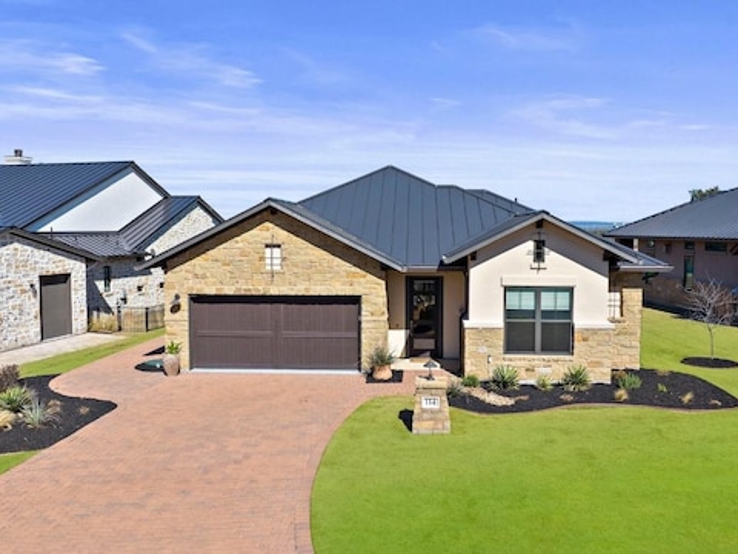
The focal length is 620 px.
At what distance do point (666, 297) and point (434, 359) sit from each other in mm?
22682

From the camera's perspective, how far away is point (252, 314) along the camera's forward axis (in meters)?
20.1

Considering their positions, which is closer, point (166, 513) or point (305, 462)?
point (166, 513)

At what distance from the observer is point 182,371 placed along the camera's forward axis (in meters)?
20.0

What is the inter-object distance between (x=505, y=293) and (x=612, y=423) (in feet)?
17.0

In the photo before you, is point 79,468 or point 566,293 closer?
point 79,468

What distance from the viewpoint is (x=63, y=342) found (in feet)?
85.3

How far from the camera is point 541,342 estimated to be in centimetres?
1808

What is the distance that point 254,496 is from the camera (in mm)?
10766

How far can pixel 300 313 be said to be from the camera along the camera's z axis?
65.6 feet

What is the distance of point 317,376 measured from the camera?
63.7 feet

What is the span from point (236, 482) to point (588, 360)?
10.9 metres

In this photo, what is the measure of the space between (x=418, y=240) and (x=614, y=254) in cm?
653

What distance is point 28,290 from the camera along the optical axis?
25182mm

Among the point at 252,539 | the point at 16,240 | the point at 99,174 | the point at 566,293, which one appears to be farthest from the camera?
the point at 99,174

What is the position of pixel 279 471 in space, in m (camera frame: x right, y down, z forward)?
(-1.69, 3.67, 11.83)

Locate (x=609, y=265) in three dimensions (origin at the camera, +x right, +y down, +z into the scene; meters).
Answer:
(7.20, -0.34, 18.37)

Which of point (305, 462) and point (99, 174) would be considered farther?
point (99, 174)

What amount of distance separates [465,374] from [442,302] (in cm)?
346

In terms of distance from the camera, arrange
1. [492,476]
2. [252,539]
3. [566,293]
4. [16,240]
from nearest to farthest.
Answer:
1. [252,539]
2. [492,476]
3. [566,293]
4. [16,240]

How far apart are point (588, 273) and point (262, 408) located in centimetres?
997

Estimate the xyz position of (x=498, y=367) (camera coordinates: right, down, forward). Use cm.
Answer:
(376, 260, 1786)

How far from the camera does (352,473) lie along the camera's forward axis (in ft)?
38.1
